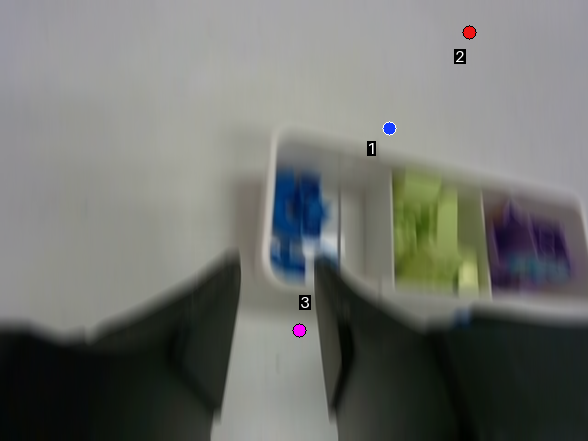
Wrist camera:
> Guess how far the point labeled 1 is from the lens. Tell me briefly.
Somewhere near 33.3 cm.
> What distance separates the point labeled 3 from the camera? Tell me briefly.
About 25.6 cm from the camera.
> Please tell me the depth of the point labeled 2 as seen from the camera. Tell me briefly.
Roughly 41.4 cm from the viewpoint.
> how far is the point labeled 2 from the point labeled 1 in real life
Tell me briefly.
Close to 19.5 cm.
